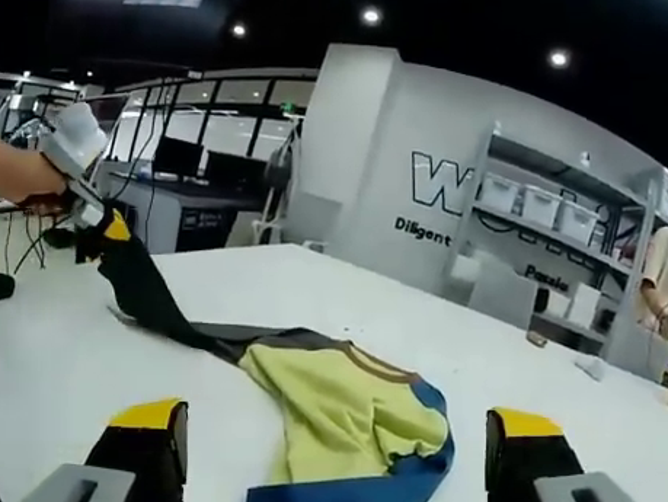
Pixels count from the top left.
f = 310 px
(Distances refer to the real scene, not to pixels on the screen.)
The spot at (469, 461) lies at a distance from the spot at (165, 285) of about 445 millimeters.
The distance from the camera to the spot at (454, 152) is 2518 millimeters.
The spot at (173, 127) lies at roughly 4297 millimeters from the camera.
